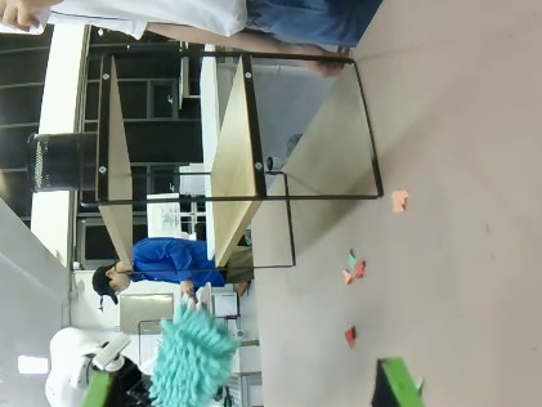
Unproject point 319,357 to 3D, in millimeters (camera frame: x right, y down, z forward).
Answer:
(89, 267, 778)

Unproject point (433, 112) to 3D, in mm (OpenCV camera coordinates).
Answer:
(166, -94, 449)

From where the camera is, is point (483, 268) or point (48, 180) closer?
point (483, 268)

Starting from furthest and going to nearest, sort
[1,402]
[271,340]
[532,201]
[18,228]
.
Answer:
[18,228], [1,402], [271,340], [532,201]

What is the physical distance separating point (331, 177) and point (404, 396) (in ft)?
2.059

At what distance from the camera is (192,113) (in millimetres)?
5853

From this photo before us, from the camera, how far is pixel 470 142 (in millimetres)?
393

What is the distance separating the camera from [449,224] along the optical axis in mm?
426

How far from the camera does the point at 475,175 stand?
387 millimetres

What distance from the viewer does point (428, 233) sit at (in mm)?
464

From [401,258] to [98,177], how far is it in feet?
1.152

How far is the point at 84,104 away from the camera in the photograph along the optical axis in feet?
18.146

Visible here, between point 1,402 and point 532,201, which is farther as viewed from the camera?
point 1,402

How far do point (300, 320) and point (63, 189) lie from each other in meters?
0.528

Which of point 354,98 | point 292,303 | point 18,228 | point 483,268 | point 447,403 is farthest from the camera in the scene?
point 18,228

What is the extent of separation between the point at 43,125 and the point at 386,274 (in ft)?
18.579

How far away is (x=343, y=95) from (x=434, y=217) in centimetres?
29.2

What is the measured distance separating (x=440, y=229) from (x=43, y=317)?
4874 millimetres

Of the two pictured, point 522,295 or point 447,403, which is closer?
point 522,295

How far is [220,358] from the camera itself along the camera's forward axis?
58.2 centimetres

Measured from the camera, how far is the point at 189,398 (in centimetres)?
61.9

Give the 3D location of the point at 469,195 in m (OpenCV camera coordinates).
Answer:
(0.180, -0.010, 0.397)

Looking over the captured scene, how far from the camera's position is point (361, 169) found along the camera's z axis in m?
0.624
